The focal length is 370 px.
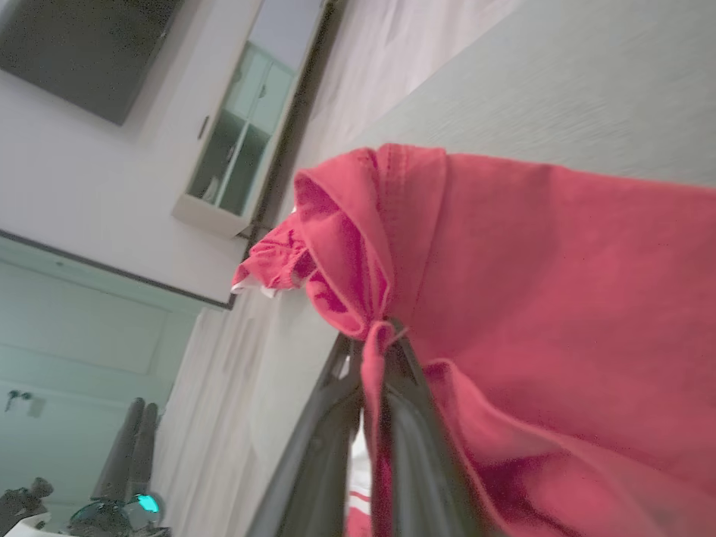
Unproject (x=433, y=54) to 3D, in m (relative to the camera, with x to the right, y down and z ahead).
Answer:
(0.256, -0.726, 1.311)

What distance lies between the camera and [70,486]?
2.525 meters

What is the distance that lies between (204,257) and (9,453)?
193.3 centimetres

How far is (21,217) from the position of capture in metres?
1.939

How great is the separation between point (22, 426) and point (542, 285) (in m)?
3.450

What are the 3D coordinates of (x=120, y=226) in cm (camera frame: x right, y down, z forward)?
(-134.3, -23.4, 214.2)

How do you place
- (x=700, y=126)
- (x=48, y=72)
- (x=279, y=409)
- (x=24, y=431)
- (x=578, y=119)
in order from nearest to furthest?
(x=700, y=126), (x=578, y=119), (x=279, y=409), (x=48, y=72), (x=24, y=431)

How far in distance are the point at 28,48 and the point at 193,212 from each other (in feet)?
3.780

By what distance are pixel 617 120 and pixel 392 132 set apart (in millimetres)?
286

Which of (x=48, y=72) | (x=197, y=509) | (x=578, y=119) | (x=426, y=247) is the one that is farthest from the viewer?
(x=48, y=72)

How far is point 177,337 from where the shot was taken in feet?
9.467

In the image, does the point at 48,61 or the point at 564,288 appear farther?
the point at 48,61

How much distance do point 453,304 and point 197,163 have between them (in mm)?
2219

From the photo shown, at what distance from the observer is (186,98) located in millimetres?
2380

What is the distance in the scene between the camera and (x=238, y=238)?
2.456m

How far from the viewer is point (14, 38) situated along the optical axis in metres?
1.945

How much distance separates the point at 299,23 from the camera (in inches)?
97.19

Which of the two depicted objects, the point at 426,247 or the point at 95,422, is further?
the point at 95,422

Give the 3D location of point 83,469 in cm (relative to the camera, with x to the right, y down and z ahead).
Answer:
(-199.7, 146.0, 256.5)

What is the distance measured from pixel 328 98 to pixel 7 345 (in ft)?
8.580

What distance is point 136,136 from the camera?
222.1cm

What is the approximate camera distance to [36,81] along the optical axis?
197.0cm

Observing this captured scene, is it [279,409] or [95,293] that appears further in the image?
[95,293]
